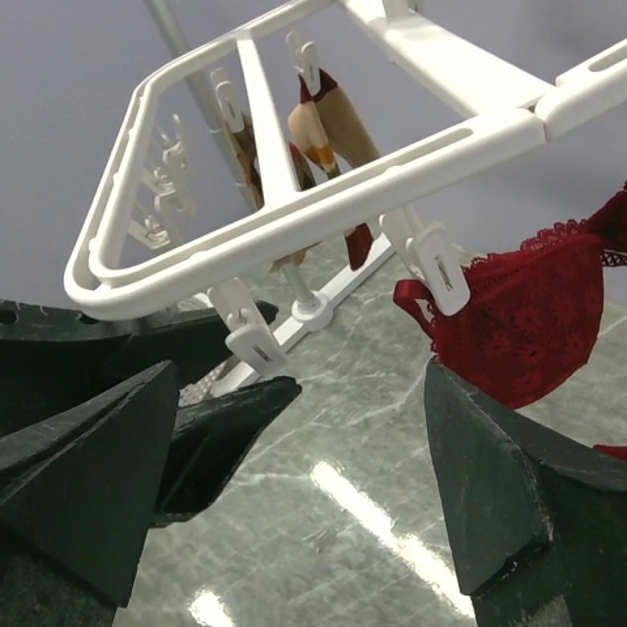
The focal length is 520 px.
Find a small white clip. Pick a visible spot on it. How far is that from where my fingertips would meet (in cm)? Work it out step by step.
Where the fingertips would meet: at (298, 374), depth ≈ 14.9 cm
Small white clip: at (250, 340), depth ≈ 20.5 cm
Ahead = object depth − fingertip depth = 20.5 − 14.9 = 5.6 cm
Right of the fingertips ≈ -2.1 cm
Down from the fingertips ≈ -0.7 cm
Distance = √(ahead² + right² + down²) = √(5.6² + (-2.1)² + (-0.7)²) = 6.0 cm
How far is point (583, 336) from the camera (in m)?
0.245
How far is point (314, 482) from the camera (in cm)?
60.4
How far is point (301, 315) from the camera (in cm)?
74.6
